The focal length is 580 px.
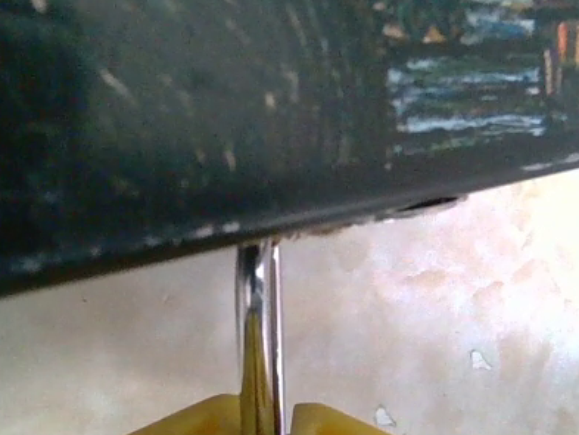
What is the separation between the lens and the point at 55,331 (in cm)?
11.6

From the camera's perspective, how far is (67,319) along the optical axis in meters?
0.118

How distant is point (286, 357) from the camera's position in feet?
0.515

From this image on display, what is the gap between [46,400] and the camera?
0.116m

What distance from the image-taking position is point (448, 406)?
0.682 ft

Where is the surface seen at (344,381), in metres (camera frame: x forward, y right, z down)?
(0.172, 0.016, 0.048)

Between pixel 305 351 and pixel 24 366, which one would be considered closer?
pixel 24 366

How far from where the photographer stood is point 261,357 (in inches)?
2.76

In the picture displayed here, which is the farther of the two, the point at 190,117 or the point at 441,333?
the point at 441,333

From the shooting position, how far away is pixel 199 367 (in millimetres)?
139

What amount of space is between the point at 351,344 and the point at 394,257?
1.19 inches

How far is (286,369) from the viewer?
157 mm

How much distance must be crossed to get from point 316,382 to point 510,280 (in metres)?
0.102

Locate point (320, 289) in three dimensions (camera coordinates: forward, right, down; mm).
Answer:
(163, 9, 20)

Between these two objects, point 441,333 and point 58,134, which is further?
point 441,333

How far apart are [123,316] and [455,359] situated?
12.9 cm

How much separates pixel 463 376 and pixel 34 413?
0.151 metres

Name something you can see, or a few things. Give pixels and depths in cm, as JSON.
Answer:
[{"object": "padlock", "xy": [260, 378], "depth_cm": 7.1}]
